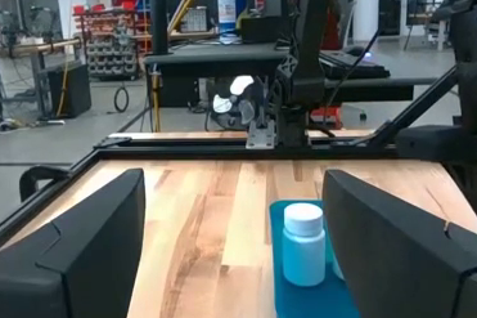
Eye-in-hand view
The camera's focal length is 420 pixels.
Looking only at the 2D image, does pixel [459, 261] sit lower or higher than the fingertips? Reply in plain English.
Pixel [459, 261] is lower in the 2D image.
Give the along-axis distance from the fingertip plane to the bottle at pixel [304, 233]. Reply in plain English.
The fingertips would come level with the bottle at pixel [304, 233] after a forward move of 218 millimetres.
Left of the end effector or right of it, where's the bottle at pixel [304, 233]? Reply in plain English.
With the gripper as reference, the bottle at pixel [304, 233] sits to the right.
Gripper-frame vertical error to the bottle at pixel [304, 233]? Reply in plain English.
The up/down offset of the bottle at pixel [304, 233] from the tool axis, in the gripper's own frame, is 172 millimetres down.
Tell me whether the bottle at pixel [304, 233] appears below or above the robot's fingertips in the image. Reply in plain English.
The bottle at pixel [304, 233] appears below the robot's fingertips in the image.
